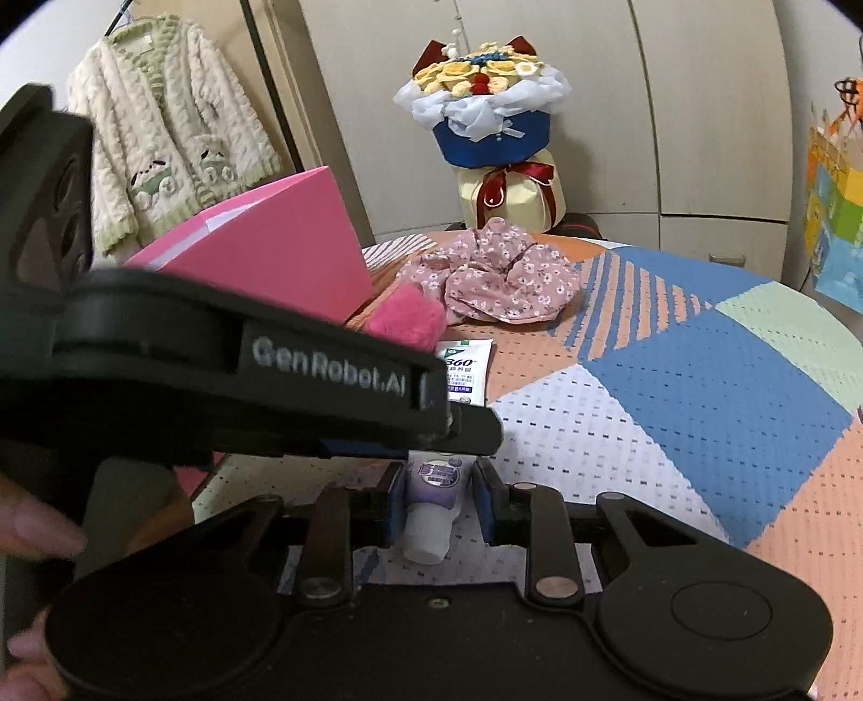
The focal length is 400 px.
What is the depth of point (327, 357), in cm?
6.5
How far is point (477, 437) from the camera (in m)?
0.12
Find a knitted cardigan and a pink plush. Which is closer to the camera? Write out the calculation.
Knitted cardigan: pixel (181, 142), depth ≈ 74.0 cm
Pink plush: pixel (411, 320), depth ≈ 20.7 cm
Depths: 20.7 < 74.0
Closer: pink plush
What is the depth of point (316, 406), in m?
0.06
